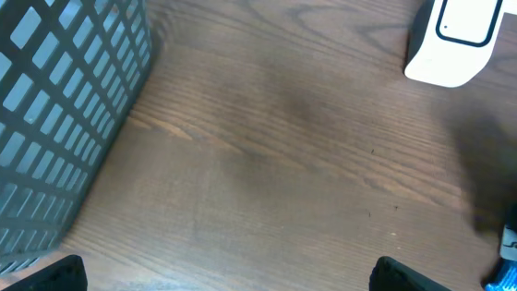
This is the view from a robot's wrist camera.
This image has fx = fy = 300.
Question: How much more must the gripper move forward for its fingers to be level with the blue wrapper at (x=502, y=290)? Give it in cm.
Answer: 18.5 cm.

Question: How far across, left or right, is the blue wrapper at (x=502, y=290) from the jaws? Give it in cm.
Answer: 33.1 cm right.

